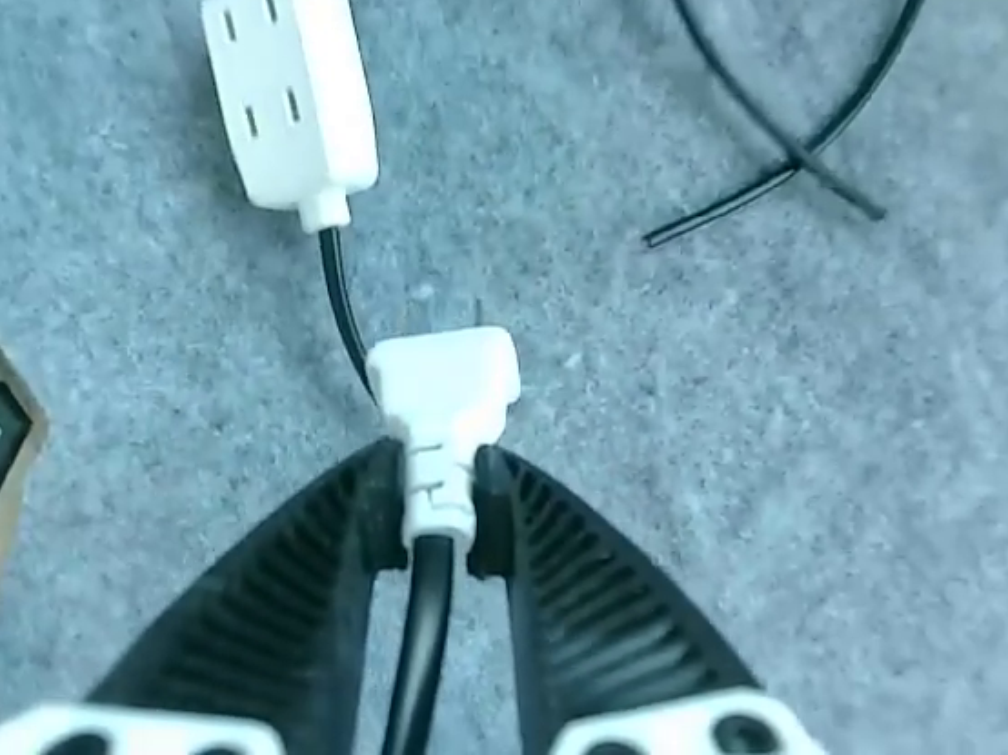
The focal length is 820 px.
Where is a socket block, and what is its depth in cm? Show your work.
Pixel: (286, 84)
Edges: (222, 112), (366, 80)
Size in the image = sqrt((366 - 222)^2 + (112 - 80)^2) = 148 px
Physical size ≈ 3.4 cm
Distance from the camera = focal length * physical size / size in the image = 820 * 3.4 / 148 = 18.8 cm
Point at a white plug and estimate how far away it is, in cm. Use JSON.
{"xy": [443, 393], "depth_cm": 13.1}
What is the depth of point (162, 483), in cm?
20.3
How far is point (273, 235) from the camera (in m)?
0.20
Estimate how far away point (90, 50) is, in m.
0.20
